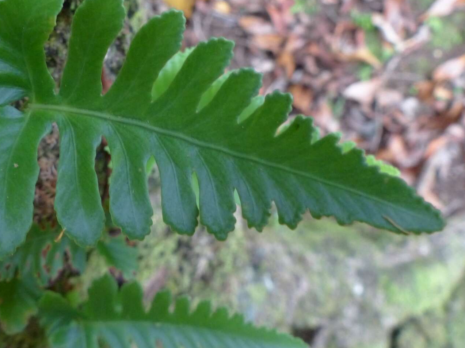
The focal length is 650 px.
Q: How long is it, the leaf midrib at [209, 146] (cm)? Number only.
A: 10.9
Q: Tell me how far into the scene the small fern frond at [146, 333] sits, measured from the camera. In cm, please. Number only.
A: 22.6
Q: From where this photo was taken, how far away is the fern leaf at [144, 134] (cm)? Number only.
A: 17.5
